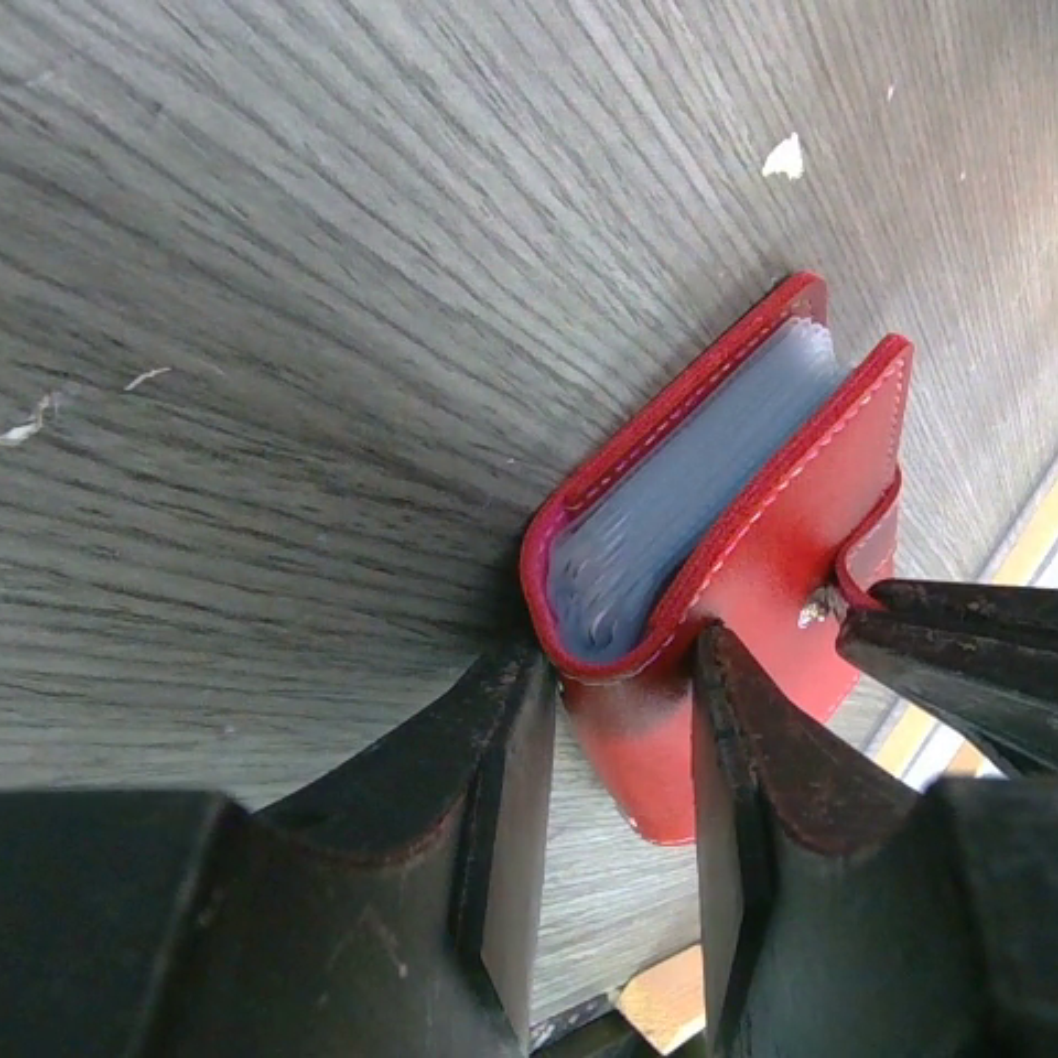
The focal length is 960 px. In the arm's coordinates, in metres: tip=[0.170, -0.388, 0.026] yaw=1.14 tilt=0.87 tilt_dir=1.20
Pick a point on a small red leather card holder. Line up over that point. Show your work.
Small red leather card holder: at (796, 549)
Spot straight below the gripper: (560, 611)
Gap right in the picture ≈ 0.027 m
Gap up in the picture ≈ 0.011 m
Picture right, in the arm's axes = (cos(yaw), sin(yaw)) = (cos(1.14), sin(1.14)) = (0.418, 0.909)
Picture up, in the arm's axes = (-sin(yaw), cos(yaw)) = (-0.909, 0.418)
Move = gap right * picture right + gap up * picture up = 0.027 * (0.418, 0.909) + 0.011 * (-0.909, 0.418) = (0.001, 0.029) m
Goal = tip + move = (0.170, -0.388) + (0.001, 0.029) = (0.171, -0.359) m
Distance to move = sqrt(0.001^2 + 0.029^2) = 0.029 m
Already lined up (within 0.02 m)? 0.029 >= 0.02, so no
